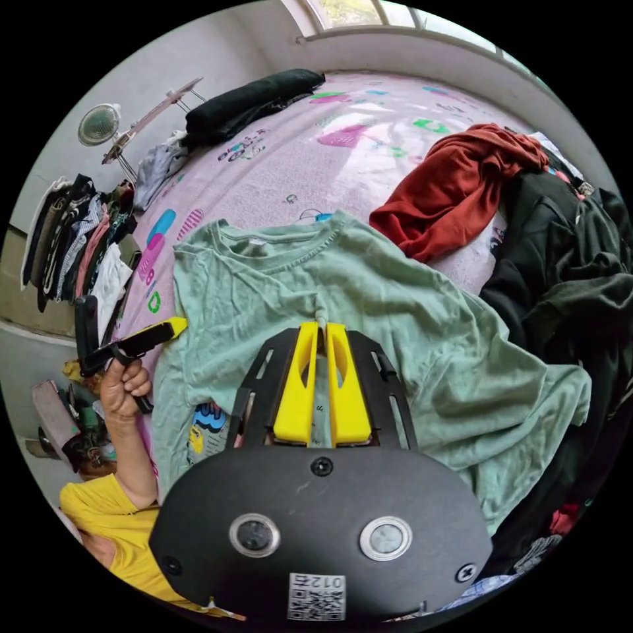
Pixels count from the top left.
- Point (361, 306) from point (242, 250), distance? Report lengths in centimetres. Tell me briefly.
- About 25.9 cm.
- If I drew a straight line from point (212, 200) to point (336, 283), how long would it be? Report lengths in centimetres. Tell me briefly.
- 51.3 cm or so.
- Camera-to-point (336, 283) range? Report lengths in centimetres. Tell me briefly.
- Close to 28.5 cm.
